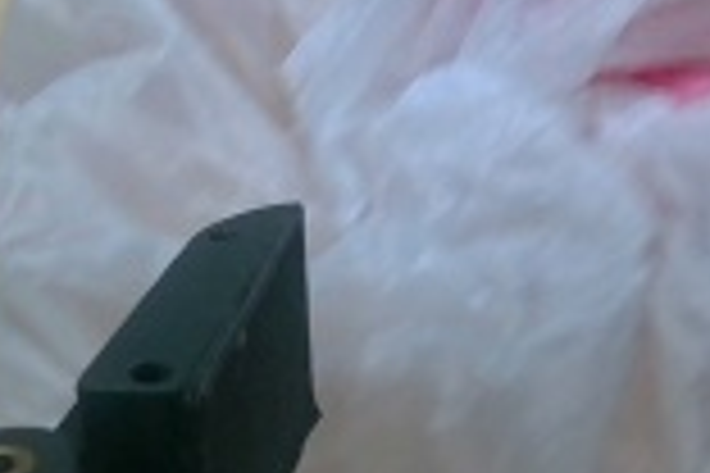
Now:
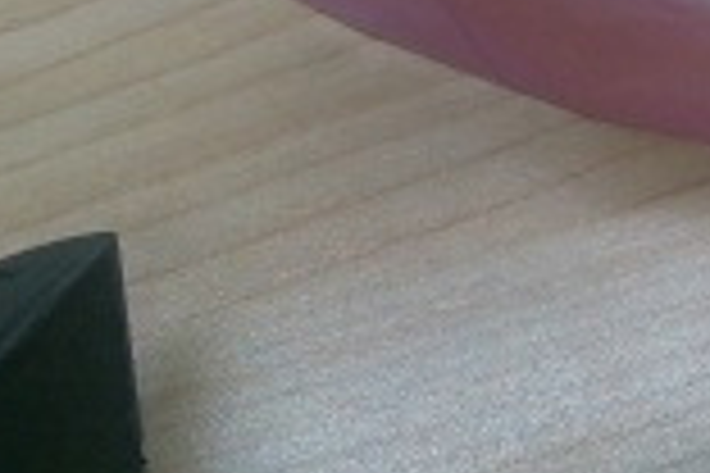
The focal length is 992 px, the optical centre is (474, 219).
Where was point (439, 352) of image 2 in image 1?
out of view
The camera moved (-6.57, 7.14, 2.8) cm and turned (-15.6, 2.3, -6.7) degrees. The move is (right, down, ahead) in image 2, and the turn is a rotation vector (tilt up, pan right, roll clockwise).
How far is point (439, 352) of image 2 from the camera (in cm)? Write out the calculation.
Match in image 1: out of view, so can't triangulate
Depth by eye ≈ 10.7 cm
